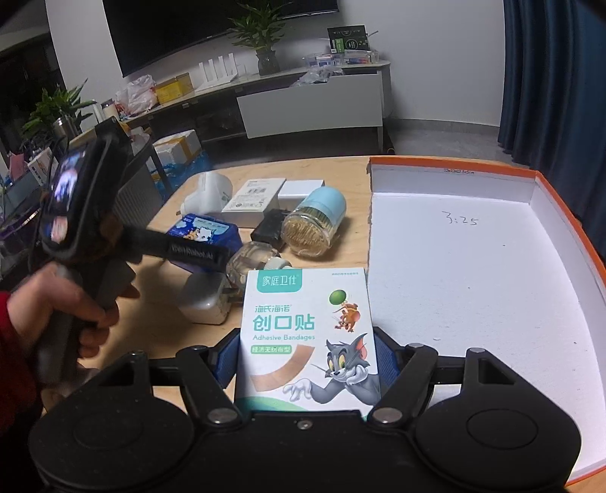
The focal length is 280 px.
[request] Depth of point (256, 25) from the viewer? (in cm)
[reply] 92.9 cm
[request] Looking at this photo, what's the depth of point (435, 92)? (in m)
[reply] 1.233 m
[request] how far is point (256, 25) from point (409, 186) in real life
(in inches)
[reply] 48.6 in
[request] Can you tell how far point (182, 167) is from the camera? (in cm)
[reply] 116.8 cm
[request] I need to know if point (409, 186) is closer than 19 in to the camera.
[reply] yes
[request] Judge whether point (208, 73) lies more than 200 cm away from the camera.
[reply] no
